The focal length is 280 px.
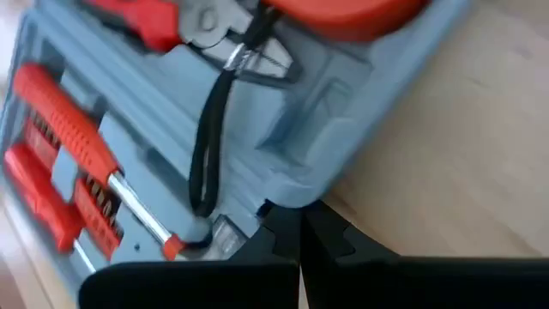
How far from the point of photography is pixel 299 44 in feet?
0.34

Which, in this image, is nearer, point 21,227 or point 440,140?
point 440,140

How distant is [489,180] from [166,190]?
0.11 m

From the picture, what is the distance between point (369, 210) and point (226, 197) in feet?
0.17

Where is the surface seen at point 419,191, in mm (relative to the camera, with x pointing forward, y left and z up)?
(93, -49, -12)

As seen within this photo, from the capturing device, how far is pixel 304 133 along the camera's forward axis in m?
0.10

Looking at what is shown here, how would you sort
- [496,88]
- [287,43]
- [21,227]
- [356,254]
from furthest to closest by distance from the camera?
1. [21,227]
2. [287,43]
3. [496,88]
4. [356,254]

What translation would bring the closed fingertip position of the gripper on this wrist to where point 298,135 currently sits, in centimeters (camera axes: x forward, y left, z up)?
(-0.4, 0.1, 2.6)

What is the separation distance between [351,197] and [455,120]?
4.2 cm

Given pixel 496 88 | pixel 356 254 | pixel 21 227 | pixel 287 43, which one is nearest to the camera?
pixel 356 254

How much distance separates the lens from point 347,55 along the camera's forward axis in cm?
9.7

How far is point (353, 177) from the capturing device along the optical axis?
10.3 cm

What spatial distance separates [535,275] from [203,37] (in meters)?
0.12

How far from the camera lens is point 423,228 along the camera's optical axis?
3.66 inches

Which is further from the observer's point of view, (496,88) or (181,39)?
(181,39)

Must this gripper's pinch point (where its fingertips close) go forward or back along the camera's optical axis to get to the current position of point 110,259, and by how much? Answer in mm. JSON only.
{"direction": "forward", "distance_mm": 29}

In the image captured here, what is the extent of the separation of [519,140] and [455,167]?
0.058 feet

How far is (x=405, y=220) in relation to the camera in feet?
0.31

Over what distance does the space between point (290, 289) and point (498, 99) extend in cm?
8.5

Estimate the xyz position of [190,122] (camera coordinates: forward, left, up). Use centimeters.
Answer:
(11.1, 3.3, 1.3)

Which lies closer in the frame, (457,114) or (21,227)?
(457,114)

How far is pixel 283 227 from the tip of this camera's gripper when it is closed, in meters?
0.04

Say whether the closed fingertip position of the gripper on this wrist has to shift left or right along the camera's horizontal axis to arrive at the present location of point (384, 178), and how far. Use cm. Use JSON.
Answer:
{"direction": "right", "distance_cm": 2.9}

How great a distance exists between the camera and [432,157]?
0.09 m

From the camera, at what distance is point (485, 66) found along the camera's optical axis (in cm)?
8.3

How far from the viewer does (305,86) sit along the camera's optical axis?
0.10m

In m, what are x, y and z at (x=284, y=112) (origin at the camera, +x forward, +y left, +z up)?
(0.097, -0.004, 0.015)
